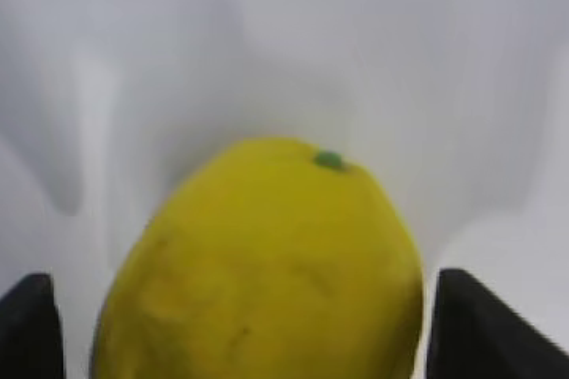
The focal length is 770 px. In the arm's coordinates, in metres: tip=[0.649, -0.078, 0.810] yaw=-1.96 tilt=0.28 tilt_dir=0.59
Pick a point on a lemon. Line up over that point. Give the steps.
Lemon: at (260, 349)
Where the gripper would land: (239, 324)
Offset right in the image ≈ 0.008 m
Offset up in the image ≈ 0.009 m, ignoring height (the point only appears below the landing spot because of the viewpoint)
Image right, in the arm's axes = (cos(yaw), sin(yaw)) = (cos(-1.96), sin(-1.96)) = (-0.379, -0.925)
Image up, in the arm's axes = (-sin(yaw), cos(yaw)) = (0.925, -0.379)
Move = offset right · image right + offset up · image up = 0.008 · (-0.379, -0.925) + 0.009 · (0.925, -0.379) = (0.005, -0.011) m
New position = tip + move = (0.649, -0.078) + (0.005, -0.011) = (0.654, -0.089) m
Distance to move = √(0.005² + (-0.011)²) = 0.012 m
Lined up before the move (within 0.02 m)? 0.012 < 0.02, so yes
